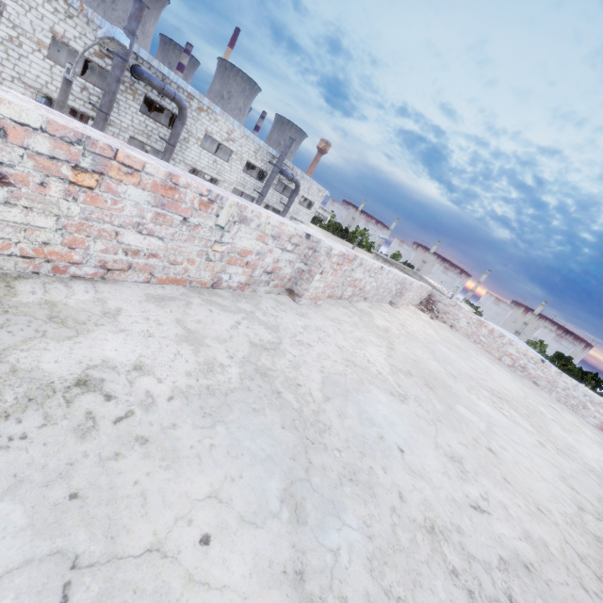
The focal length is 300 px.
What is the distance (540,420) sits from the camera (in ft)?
17.9

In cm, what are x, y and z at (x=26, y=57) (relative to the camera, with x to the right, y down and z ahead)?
(-1266, -1127, 1390)

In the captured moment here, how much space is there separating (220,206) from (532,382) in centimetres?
1132

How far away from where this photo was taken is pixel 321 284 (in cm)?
376

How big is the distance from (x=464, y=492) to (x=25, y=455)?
96.4 inches

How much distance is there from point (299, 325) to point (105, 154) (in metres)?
2.08

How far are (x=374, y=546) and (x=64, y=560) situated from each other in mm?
1156

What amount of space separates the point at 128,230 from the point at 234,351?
1005 mm

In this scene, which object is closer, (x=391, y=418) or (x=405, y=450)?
(x=405, y=450)

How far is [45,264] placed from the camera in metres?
1.65

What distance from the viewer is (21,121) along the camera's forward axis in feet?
4.14

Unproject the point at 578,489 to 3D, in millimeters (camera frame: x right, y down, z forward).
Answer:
(3112, 2115, 3393)

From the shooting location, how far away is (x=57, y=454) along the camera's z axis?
3.22 ft

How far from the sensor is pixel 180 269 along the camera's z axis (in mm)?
2324

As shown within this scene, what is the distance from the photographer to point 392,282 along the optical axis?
22.0 ft

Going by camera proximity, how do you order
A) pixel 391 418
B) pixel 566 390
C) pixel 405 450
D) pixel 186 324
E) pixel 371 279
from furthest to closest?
1. pixel 566 390
2. pixel 371 279
3. pixel 391 418
4. pixel 405 450
5. pixel 186 324

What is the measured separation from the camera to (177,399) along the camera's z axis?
4.70 ft

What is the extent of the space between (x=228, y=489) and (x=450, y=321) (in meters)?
11.2

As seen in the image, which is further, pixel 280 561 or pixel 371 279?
pixel 371 279

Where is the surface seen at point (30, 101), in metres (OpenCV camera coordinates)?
(-1.26, -0.93, 1.40)

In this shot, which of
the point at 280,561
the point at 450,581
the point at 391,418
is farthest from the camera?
the point at 391,418

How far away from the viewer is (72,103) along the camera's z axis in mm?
15891

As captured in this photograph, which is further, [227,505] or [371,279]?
[371,279]
